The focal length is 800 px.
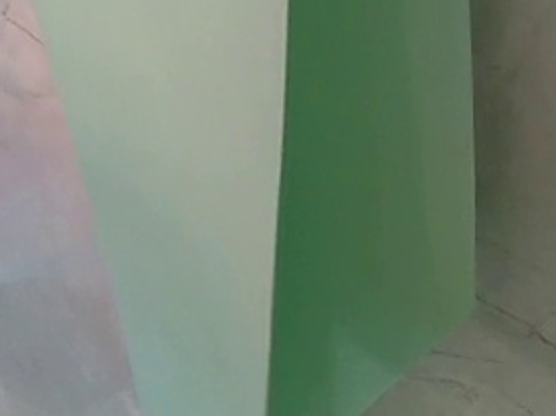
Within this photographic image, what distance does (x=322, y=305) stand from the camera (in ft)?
0.27

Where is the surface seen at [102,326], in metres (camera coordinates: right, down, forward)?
(-0.041, 0.027, 0.182)

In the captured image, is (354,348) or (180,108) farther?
(180,108)

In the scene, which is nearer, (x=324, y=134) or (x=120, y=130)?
(x=324, y=134)

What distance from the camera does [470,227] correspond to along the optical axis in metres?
0.10

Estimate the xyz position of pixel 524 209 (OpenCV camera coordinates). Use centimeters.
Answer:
(3.0, 0.0, 9.7)

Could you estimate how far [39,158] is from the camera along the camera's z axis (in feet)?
0.56

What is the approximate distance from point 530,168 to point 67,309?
5.05 inches

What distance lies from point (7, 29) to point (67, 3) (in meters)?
0.04

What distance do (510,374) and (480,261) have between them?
17mm

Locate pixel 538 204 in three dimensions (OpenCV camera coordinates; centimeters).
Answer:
(3.1, 0.0, 9.5)

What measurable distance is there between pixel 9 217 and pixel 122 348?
4.4cm

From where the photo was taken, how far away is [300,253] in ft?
0.26

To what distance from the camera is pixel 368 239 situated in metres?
0.08

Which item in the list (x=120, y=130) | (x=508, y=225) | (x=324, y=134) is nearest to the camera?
(x=324, y=134)

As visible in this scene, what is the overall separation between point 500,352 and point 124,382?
104mm

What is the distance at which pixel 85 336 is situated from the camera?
189 mm

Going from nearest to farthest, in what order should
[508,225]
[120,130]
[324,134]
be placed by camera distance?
[324,134] → [508,225] → [120,130]

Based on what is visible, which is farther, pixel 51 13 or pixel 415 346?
pixel 51 13

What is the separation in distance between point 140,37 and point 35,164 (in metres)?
0.07

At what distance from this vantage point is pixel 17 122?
17.0cm

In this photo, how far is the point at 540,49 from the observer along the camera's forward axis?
0.286ft

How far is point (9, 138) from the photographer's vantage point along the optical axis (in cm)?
17.5
